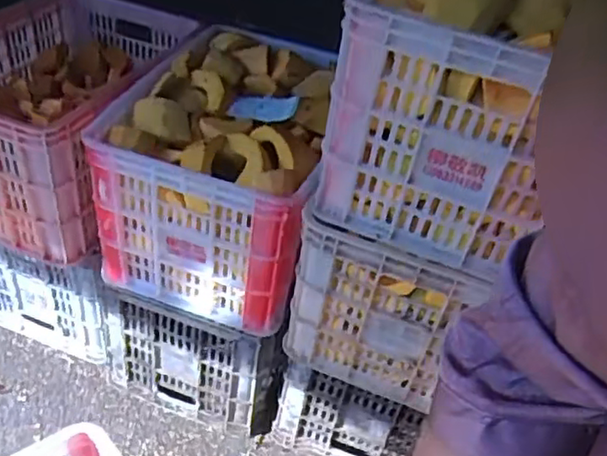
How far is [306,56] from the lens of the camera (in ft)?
4.056

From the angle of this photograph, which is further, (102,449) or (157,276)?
(157,276)

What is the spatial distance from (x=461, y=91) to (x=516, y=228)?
18.3 centimetres

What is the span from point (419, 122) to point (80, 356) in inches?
37.26

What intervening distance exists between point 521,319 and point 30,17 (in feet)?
4.199

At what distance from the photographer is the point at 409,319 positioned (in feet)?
2.925

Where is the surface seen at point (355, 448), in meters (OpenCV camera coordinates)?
(0.103, 0.431, 1.175)

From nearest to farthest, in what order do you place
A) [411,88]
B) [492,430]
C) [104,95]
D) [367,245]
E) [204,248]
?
[492,430] < [411,88] < [367,245] < [204,248] < [104,95]

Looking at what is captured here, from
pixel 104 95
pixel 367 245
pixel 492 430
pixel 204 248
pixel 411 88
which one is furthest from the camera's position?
pixel 104 95

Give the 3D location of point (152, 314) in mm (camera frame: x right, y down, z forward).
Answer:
(-279, 162, 1129)

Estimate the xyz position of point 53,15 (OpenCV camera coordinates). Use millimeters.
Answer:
(-522, -433, 1348)

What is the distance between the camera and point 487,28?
722 millimetres

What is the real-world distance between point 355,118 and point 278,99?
1.158 feet

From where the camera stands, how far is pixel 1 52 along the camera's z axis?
1.271 metres

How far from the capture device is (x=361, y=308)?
922mm

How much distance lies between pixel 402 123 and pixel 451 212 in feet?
0.422

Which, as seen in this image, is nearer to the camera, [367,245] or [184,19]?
[367,245]

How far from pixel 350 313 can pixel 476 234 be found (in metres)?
0.228

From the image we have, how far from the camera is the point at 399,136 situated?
2.542ft

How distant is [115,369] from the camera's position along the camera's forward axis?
49.67 inches

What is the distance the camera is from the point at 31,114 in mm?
1156

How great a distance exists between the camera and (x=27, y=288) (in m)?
1.304

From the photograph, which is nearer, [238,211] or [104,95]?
[238,211]
